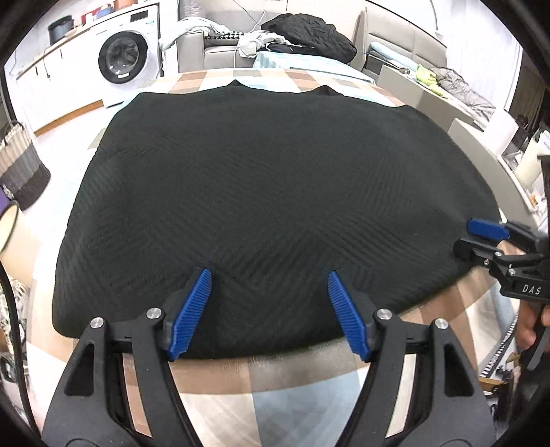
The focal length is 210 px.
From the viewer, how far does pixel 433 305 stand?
0.132 metres

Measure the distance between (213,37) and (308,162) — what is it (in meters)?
1.845

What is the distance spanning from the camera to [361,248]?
0.149 meters

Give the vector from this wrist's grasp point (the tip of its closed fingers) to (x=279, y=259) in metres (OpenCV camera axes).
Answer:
(0.007, -0.005, 0.008)

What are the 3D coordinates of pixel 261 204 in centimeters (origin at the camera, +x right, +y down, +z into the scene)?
(-0.7, -0.9, 16.5)

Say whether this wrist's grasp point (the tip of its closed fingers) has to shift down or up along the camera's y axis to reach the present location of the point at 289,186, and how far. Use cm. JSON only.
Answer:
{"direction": "up", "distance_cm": 6.0}

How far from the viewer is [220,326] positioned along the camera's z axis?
0.107 meters

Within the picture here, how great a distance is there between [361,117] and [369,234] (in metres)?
0.238

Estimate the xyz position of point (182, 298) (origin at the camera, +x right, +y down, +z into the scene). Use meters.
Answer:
(-0.039, 0.038, 0.084)

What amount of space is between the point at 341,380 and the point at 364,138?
27.6cm

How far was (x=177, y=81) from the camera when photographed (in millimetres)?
396

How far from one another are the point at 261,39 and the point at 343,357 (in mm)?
1803

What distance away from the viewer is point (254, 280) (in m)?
0.127

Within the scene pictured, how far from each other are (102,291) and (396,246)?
0.227m

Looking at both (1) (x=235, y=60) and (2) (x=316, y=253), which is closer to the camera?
(2) (x=316, y=253)

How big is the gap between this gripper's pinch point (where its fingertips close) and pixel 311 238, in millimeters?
40

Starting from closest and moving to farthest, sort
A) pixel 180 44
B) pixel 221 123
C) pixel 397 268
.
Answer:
pixel 397 268, pixel 221 123, pixel 180 44

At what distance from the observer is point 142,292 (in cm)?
10.9

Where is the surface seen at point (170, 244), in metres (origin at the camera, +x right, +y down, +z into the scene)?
(-0.068, 0.020, 0.133)

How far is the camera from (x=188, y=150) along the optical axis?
0.195m

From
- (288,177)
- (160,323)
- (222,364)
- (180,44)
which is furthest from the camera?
(180,44)

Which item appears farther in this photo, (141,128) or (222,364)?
(141,128)

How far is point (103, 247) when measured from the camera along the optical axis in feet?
0.396

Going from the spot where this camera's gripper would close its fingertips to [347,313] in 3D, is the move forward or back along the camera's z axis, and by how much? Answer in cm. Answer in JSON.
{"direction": "back", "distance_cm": 4.8}

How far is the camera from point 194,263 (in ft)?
0.419

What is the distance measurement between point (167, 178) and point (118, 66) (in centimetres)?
216.1

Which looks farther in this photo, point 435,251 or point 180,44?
point 180,44
